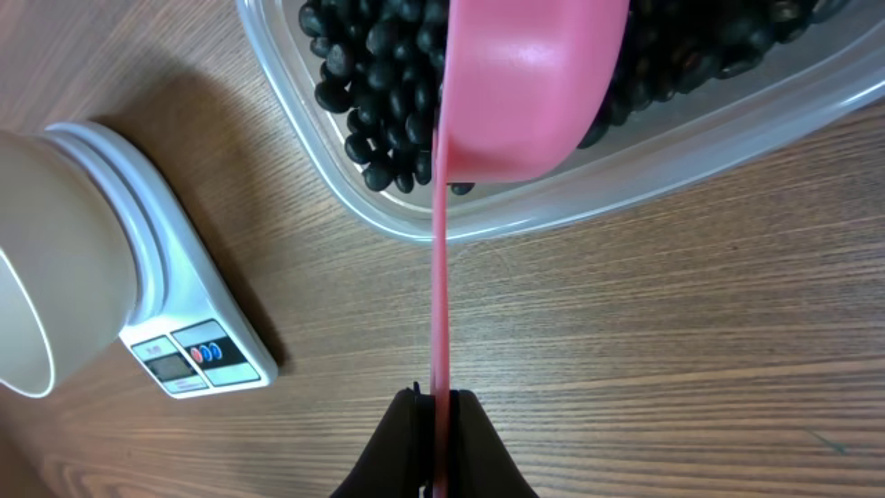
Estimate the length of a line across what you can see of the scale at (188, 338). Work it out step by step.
True size ≈ 21.5 cm
Edge pixels: (60, 123), (222, 392)
Apparent size = √((222 − 60)² + (392 − 123)²) = 314 px
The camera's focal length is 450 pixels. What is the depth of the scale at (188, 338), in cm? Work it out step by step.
Depth = focal length × true size ÷ apparent size = 450 × 21.5 ÷ 314 = 30.8 cm
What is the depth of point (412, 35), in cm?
12.7
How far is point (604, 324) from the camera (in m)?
0.200
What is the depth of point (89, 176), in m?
0.264
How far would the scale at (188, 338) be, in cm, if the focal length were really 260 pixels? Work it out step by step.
Depth = focal length × true size ÷ apparent size = 260 × 21.5 ÷ 314 = 17.8 cm
